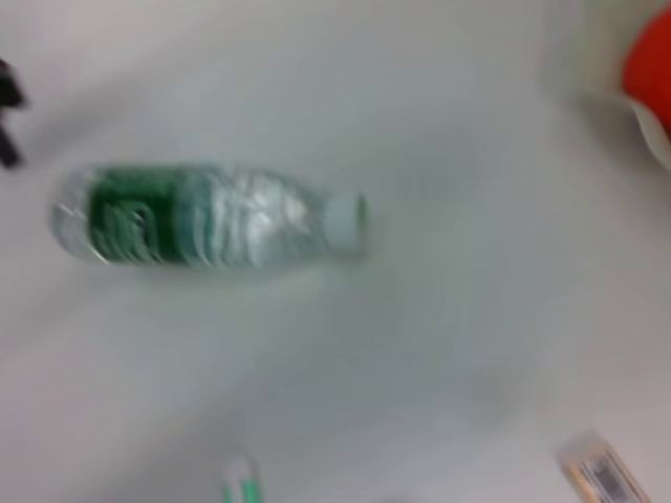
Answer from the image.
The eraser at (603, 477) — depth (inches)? 11.3
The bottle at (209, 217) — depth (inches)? 13.6
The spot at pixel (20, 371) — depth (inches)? 15.1
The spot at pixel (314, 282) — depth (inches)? 14.5
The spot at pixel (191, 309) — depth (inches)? 14.9
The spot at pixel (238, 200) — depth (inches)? 13.7
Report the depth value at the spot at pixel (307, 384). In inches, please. 13.3
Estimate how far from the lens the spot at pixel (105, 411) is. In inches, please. 14.1
